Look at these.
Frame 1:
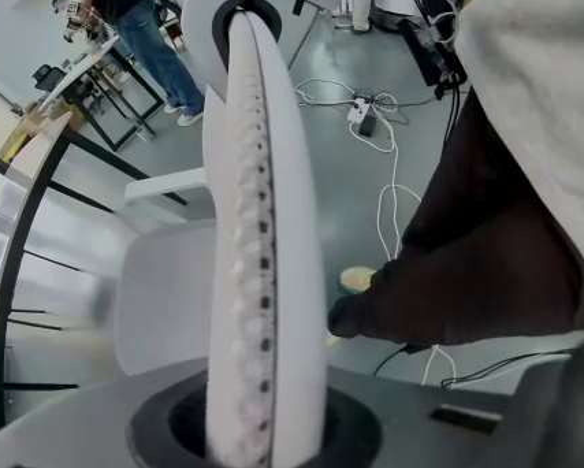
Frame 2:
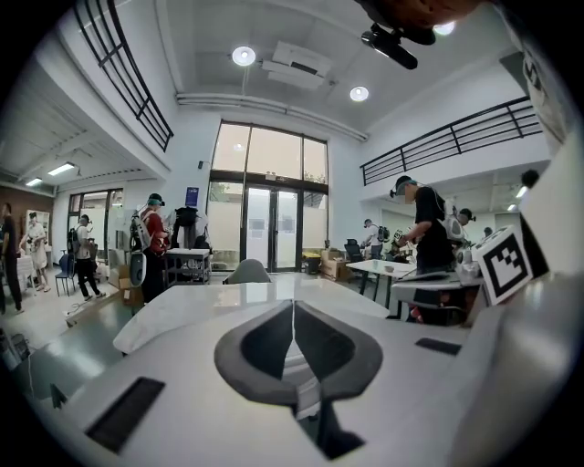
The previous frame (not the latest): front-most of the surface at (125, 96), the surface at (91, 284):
the surface at (91, 284)
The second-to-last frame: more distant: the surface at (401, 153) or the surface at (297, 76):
the surface at (297, 76)
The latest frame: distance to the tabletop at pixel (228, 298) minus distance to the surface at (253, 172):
-292 centimeters
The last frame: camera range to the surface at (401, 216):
536 centimeters
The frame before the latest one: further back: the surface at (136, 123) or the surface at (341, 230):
the surface at (136, 123)
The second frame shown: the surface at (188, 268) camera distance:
230 centimeters
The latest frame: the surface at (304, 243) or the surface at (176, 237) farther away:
the surface at (304, 243)
